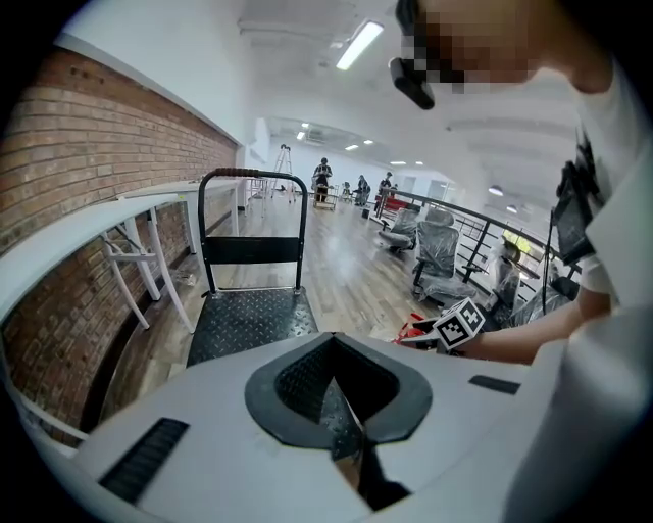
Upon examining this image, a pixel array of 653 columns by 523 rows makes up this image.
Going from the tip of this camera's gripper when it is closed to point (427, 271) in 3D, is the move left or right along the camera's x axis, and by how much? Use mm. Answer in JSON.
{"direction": "right", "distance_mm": 997}

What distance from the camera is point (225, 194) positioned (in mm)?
2375

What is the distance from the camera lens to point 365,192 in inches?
191.31

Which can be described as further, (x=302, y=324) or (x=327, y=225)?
(x=327, y=225)

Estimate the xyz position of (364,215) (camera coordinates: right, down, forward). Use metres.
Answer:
(1.110, -1.336, 4.468)

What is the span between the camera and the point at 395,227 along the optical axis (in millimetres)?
2378

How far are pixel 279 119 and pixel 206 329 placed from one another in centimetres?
393.5

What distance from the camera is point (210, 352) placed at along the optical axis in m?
0.48

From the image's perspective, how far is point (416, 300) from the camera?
1315 mm

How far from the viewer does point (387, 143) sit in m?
3.15

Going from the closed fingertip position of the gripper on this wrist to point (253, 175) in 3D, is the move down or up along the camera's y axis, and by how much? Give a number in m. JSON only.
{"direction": "up", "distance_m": 0.428}

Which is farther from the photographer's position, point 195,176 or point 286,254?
point 195,176

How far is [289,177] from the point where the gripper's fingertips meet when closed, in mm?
724

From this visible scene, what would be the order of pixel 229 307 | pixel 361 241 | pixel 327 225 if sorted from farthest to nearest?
pixel 327 225 → pixel 361 241 → pixel 229 307

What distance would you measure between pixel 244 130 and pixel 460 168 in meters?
5.65

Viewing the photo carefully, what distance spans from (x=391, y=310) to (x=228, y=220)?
2.85 m

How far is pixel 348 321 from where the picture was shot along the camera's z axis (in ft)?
3.30

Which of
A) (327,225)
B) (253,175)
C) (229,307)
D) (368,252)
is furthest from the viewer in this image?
(327,225)

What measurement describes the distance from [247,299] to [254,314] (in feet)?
0.38

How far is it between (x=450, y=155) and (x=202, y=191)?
5698mm

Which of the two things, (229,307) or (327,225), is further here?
(327,225)

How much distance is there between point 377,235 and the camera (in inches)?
117.81

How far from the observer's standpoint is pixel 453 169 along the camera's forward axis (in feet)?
11.21

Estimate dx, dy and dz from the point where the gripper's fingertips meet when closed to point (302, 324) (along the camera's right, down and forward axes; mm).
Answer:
(-135, 273, 621)

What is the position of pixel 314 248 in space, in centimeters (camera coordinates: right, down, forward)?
(-16.8, -13.6, 196.1)

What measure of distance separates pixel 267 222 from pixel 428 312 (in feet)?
8.85

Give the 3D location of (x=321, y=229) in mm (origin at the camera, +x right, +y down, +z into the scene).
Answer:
(-108, -543, 2742)
